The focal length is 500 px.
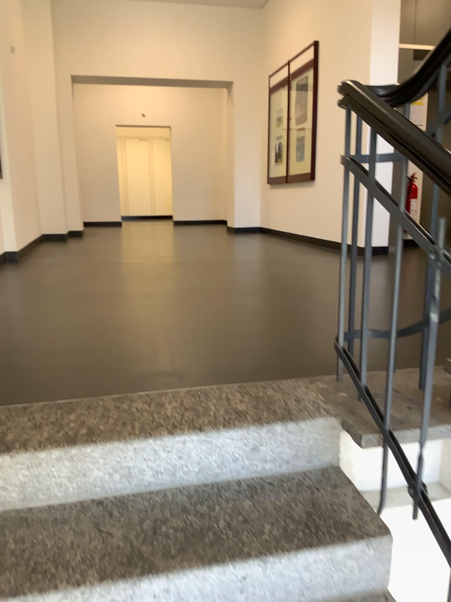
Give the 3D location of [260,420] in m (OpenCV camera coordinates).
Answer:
(0.10, 0.37, 1.45)

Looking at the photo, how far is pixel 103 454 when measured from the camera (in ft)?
4.33

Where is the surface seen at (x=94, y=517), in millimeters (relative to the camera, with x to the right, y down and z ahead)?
(-329, 561, 1266)

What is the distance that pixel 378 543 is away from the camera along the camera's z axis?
1.21 meters

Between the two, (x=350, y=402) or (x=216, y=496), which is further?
(x=350, y=402)

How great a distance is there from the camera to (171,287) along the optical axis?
11.5 ft

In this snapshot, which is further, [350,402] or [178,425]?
[350,402]

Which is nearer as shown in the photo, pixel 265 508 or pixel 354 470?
pixel 265 508

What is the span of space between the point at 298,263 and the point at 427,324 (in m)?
3.39

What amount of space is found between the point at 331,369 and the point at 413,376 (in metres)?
0.29

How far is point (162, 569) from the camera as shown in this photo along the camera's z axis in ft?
3.61

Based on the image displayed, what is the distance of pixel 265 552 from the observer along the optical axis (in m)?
1.15

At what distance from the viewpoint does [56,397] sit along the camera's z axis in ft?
5.31

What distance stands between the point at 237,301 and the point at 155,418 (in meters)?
1.64

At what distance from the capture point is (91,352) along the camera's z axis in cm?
208

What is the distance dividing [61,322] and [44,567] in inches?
63.7

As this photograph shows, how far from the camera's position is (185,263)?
14.8 ft

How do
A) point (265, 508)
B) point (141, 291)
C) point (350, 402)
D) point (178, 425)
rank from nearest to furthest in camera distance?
point (265, 508) → point (178, 425) → point (350, 402) → point (141, 291)

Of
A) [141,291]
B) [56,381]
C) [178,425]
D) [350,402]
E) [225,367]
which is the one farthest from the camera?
[141,291]

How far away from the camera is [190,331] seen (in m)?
2.39

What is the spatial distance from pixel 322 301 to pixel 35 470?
6.93 feet

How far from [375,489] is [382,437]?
23 centimetres

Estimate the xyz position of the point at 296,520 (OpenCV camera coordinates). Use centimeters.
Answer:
(18, 56, 125)
